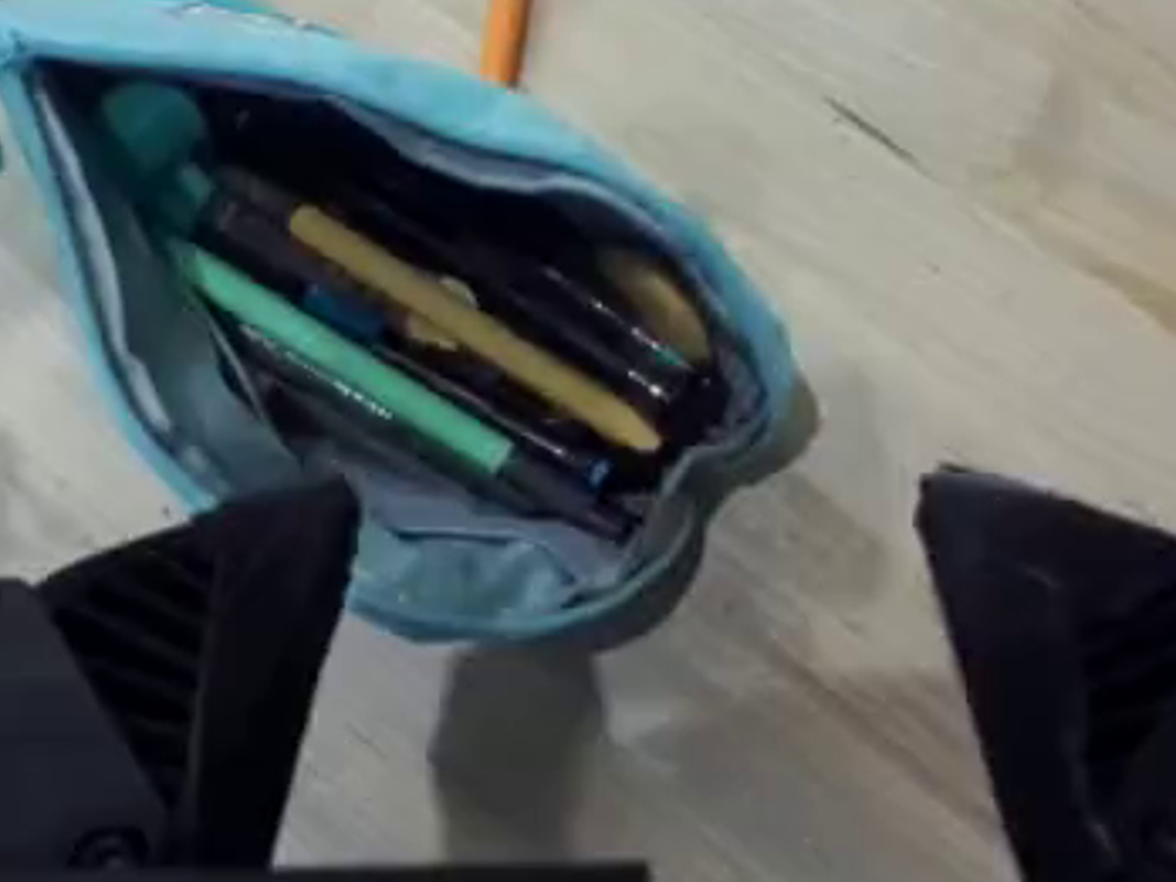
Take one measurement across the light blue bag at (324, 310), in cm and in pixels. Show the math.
Physical size ≈ 10.7 cm
Edges: (202, 504), (472, 79)
Size in the image = √((472 - 202)² + (504 - 79)²) = 504 px
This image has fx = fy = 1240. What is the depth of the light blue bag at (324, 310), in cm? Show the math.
Distance = focal length × physical size / size in the image = 1240 × 10.7 / 504 = 26.3 cm
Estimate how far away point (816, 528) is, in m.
0.33
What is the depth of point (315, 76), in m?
0.27
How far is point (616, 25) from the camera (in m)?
0.36
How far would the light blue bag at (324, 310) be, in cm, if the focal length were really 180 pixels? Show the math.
Distance = focal length × physical size / size in the image = 180 × 10.7 / 504 = 3.8 cm
